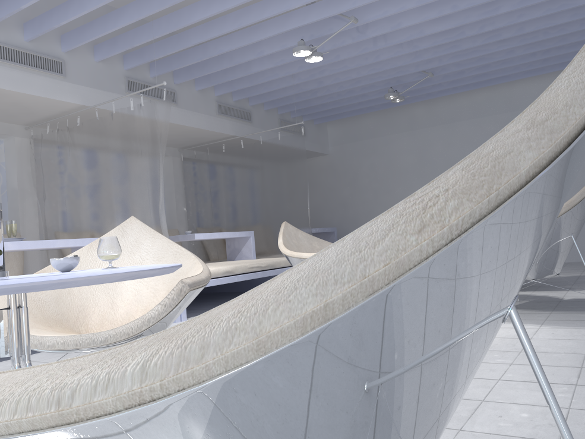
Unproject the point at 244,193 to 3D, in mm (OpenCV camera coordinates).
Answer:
(-613, -333, 6710)

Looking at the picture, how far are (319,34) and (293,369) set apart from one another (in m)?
4.91

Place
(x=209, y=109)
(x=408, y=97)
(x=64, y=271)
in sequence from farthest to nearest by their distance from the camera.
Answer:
(x=408, y=97) > (x=209, y=109) > (x=64, y=271)

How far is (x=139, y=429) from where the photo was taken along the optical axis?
1.19ft

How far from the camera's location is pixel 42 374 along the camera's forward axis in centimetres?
38

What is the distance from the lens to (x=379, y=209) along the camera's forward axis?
847 centimetres

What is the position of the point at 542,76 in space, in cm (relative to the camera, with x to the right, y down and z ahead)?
(340, -195, 718)

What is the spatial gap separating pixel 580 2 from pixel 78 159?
189 inches

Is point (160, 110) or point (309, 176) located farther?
point (309, 176)

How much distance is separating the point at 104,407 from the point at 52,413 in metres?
0.04

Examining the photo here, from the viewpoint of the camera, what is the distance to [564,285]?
4.57 metres

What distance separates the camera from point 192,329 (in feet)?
1.19

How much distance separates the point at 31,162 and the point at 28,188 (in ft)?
0.94

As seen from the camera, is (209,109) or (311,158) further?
(311,158)

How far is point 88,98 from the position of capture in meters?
4.93

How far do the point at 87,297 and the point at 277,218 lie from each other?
421 cm

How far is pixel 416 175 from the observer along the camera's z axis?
814cm

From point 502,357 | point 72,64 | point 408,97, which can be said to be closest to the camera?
point 502,357

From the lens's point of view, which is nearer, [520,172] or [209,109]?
[520,172]

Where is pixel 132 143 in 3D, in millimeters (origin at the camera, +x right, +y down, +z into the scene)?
(-1412, -669, 4630)

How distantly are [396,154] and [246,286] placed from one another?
336cm

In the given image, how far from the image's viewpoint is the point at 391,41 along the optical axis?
5282mm

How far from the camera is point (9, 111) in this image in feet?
16.1
